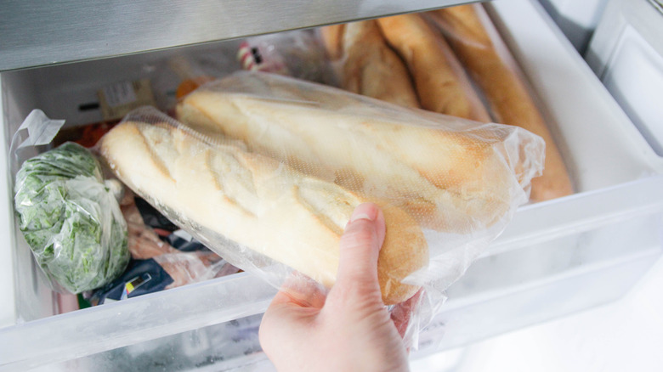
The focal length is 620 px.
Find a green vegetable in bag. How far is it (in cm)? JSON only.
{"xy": [71, 219], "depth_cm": 45.3}
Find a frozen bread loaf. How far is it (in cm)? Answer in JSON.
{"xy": [373, 147], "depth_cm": 47.2}
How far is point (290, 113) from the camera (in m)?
0.508
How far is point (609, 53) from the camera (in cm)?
56.2
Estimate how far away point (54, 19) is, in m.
0.355
